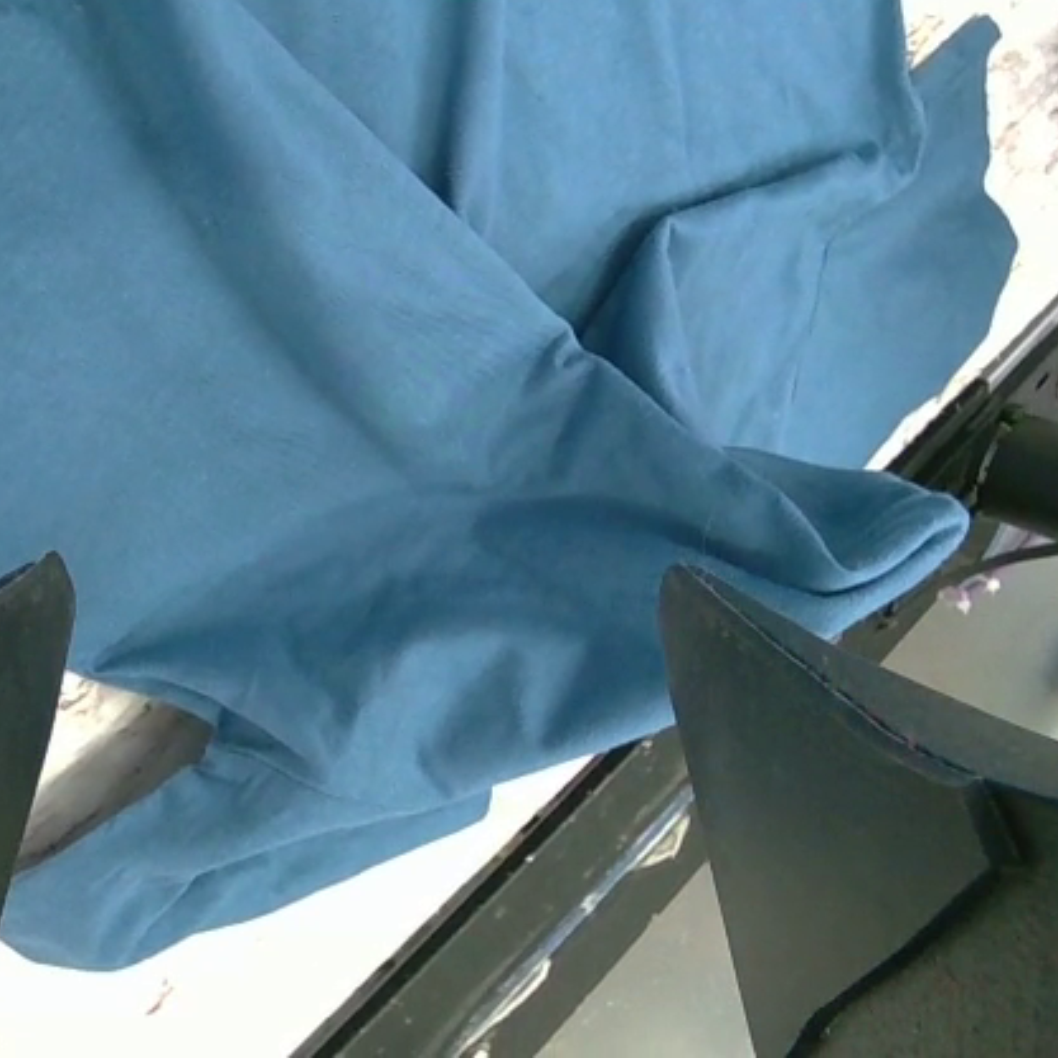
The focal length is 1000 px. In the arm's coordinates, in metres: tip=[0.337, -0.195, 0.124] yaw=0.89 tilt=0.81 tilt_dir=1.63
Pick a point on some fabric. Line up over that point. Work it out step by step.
Fabric: at (391, 247)
Spot straight below the gripper: (98, 418)
Error right in the picture ≈ 0.067 m
Error up in the picture ≈ 0.035 m
Picture right, in the arm's axes = (cos(yaw), sin(yaw)) = (cos(0.89), sin(0.89)) = (0.629, 0.777)
Picture up, in the arm's axes = (-sin(yaw), cos(yaw)) = (-0.777, 0.629)
Move = error right · picture right + error up · picture up = 0.067 · (0.629, 0.777) + 0.035 · (-0.777, 0.629) = (0.015, 0.074) m
Target = tip + move = (0.337, -0.195) + (0.015, 0.074) = (0.352, -0.121) m
Distance to move = √(0.015² + 0.074²) = 0.076 m
Already lined up (within 0.02 m)? 0.076 ≥ 0.02, so no
